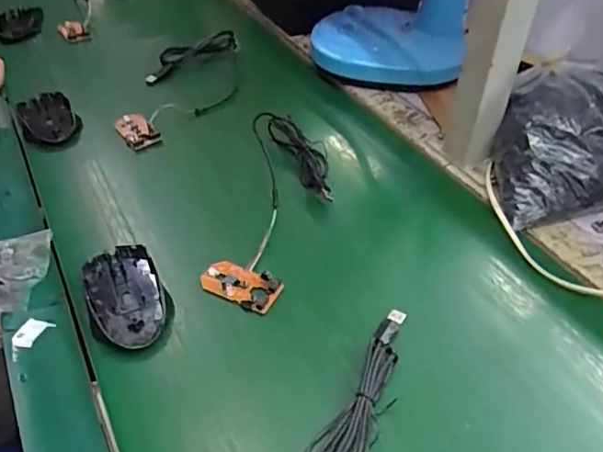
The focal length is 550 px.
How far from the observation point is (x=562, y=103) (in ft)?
1.797

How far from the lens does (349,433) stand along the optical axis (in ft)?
1.186

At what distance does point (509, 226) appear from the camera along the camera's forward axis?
1.746ft

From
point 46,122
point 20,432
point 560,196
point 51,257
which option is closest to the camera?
point 20,432

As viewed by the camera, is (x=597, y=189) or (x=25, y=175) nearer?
(x=597, y=189)

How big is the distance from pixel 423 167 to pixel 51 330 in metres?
0.412

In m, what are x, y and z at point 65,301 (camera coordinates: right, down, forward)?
(-0.198, 0.064, 0.449)

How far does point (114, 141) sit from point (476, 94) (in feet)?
1.346

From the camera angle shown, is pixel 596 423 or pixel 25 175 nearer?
pixel 596 423

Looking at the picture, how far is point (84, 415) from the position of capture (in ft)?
1.269

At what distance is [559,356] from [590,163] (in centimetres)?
19.9

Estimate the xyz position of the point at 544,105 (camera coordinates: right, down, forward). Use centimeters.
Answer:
(24.2, -12.0, 56.2)

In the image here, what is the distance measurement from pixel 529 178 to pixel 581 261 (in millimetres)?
91

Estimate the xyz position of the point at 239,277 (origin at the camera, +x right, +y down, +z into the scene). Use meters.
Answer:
(-0.054, 0.045, 0.471)

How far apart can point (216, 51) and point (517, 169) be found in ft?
1.594

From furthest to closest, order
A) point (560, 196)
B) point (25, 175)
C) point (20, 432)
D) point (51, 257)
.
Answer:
point (25, 175) > point (560, 196) > point (51, 257) > point (20, 432)

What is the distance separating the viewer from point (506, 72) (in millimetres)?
534

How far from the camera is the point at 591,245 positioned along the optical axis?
1.670 feet

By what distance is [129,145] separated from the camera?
0.637m

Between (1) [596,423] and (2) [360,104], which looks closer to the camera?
(1) [596,423]

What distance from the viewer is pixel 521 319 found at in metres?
0.452

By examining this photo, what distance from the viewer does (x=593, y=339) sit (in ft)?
1.441

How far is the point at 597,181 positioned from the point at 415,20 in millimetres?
376
